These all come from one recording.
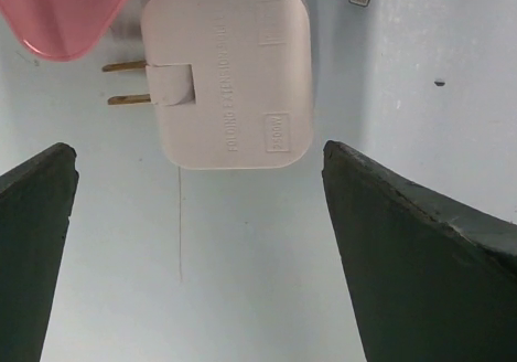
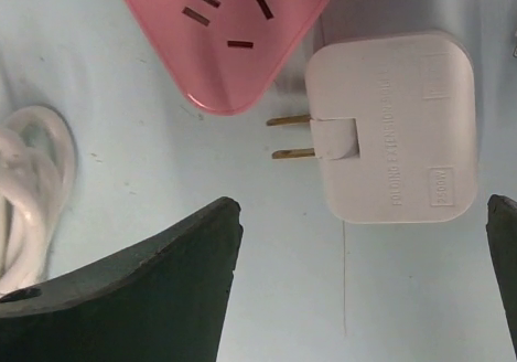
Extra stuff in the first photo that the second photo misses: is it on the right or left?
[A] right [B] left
[A] right
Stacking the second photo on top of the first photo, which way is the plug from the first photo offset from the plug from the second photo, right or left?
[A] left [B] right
[A] left
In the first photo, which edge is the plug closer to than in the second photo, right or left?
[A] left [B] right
[A] left
